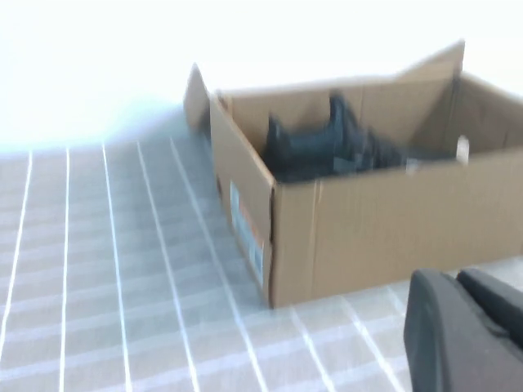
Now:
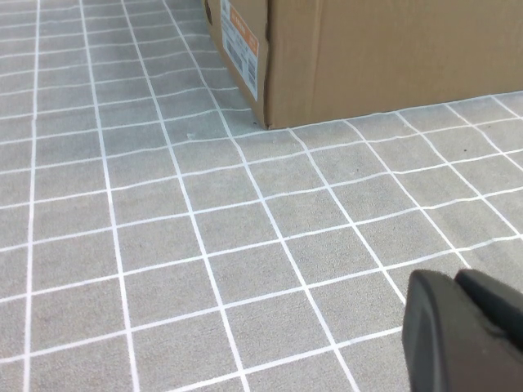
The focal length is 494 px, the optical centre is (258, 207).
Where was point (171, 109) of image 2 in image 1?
[185, 288]
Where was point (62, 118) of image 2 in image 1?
[89, 300]
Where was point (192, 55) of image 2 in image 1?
[204, 226]
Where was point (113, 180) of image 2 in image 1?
[134, 372]
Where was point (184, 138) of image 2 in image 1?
[197, 321]
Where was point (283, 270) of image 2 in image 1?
out of view
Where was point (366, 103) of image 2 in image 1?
[360, 284]
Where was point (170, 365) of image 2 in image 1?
out of view
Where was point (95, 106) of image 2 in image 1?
[118, 285]
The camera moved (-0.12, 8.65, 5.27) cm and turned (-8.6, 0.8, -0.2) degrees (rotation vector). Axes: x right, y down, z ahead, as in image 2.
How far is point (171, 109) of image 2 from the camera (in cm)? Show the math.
Match in image 1: (185, 288)
Lens distortion: small
Without the rotation = (185, 288) rotated by (8.6, -0.8, 0.2) degrees = (179, 213)
Parallax in y = 213 - 109 = 104 px
Pixels from centre = 213 - 207 = 6 px
Depth = (focal length · move down - pixels from centre · move ahead) / parallax = (494 · 8.65 - 6 · 5.27) / 104 = (4273.1 - 31.62) / 104 = 4241.48 / 104 = 40.8 cm
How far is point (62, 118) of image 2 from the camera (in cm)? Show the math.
Match in image 1: (89, 300)
Lens distortion: small
Without the rotation = (89, 300) rotated by (8.6, -0.8, 0.2) degrees = (84, 224)
Parallax in y = 224 - 118 = 106 px
Pixels from centre = 224 - 207 = 17 px
Depth = (focal length · move down - pixels from centre · move ahead) / parallax = (494 · 8.65 - 17 · 5.27) / 106 = (4273.1 - 89.59) / 106 = 4183.51 / 106 = 39.5 cm
